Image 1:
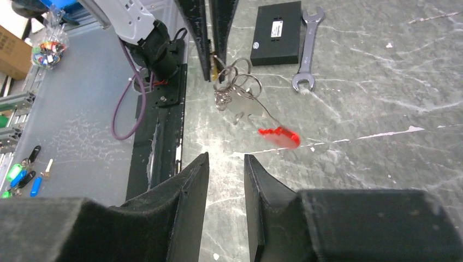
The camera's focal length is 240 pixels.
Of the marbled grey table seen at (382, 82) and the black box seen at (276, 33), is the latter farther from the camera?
yes

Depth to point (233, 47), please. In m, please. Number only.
0.568

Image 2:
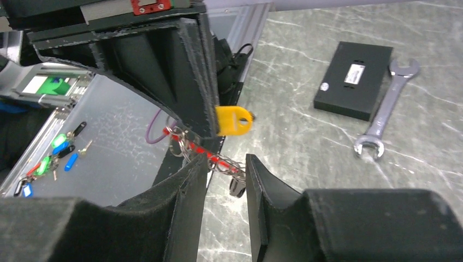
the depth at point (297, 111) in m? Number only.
0.469

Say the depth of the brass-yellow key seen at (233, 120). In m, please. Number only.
0.168

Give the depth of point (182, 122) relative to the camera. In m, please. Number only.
0.169

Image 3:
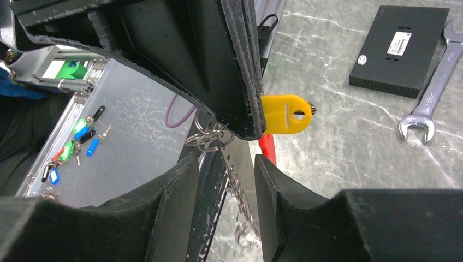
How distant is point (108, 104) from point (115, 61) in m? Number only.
0.155

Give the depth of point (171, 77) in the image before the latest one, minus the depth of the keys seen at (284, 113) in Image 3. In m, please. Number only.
0.030

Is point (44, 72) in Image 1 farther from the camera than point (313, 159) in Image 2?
yes

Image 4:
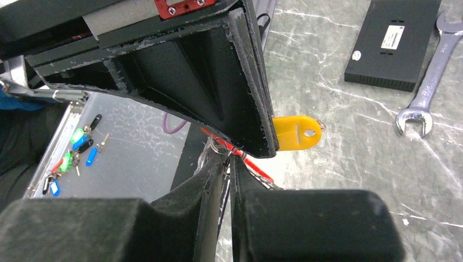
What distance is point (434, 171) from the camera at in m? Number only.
0.312

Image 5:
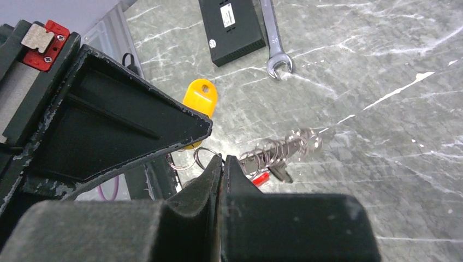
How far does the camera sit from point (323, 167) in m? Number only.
0.355

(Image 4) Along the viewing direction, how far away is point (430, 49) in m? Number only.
0.370

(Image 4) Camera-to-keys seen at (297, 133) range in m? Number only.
0.130

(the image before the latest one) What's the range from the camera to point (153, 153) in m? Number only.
0.505

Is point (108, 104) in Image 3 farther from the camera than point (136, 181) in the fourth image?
yes

